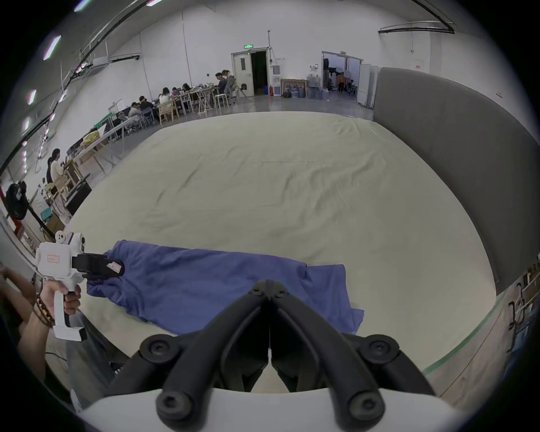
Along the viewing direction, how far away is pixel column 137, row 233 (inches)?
~13.5 inches
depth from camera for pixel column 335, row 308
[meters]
~0.212 meters
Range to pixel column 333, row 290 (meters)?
~0.232 meters
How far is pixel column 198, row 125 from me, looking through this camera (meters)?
~0.992 meters
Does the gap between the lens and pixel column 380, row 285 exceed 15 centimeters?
Yes
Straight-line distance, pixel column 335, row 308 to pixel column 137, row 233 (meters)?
~0.498 meters
